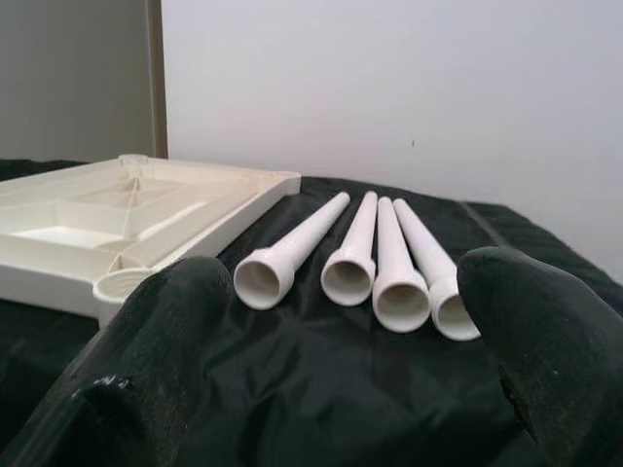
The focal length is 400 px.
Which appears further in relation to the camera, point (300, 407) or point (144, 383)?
point (300, 407)

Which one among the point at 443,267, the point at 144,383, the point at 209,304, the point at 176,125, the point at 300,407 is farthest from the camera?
the point at 176,125

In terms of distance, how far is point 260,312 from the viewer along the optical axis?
0.28 m

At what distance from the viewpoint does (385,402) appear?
217mm

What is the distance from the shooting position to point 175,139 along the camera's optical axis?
79.7cm

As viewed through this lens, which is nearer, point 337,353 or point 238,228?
point 337,353

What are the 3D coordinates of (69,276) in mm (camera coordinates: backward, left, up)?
(-249, 153, -30)

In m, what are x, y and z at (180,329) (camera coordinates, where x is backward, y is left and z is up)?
(-0.071, 0.024, -0.018)

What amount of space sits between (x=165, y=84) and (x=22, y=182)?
1.458ft

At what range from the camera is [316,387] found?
0.732ft

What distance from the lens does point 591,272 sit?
0.39m

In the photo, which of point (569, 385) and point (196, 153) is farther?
point (196, 153)

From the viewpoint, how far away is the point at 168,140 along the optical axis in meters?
0.80

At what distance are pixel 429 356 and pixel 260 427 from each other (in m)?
0.11

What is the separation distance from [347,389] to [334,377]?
11 mm

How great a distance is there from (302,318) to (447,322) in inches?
3.95

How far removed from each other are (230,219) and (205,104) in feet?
1.59

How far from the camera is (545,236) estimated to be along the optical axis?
0.47 meters

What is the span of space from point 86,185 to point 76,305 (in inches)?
10.15

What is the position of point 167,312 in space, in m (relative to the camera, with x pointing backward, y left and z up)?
(-0.070, 0.026, -0.015)

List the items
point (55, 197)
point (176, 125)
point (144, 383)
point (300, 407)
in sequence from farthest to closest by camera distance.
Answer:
point (176, 125), point (55, 197), point (300, 407), point (144, 383)

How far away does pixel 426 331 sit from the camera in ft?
0.88

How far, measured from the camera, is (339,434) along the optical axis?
0.668 ft
